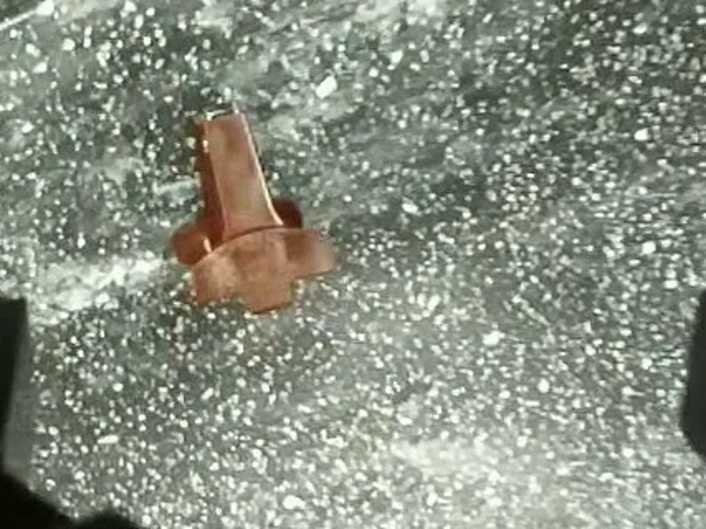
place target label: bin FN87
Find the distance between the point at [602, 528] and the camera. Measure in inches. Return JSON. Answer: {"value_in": 17.5}
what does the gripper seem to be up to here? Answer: approaching a part to pick up
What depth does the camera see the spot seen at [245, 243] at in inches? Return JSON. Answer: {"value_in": 11.8}
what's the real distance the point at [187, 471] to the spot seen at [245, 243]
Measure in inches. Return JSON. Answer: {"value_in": 4.5}
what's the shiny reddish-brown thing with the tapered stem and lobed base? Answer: a copper-coloured plastic or metal part
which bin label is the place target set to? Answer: FN87
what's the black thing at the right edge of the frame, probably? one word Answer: gripper
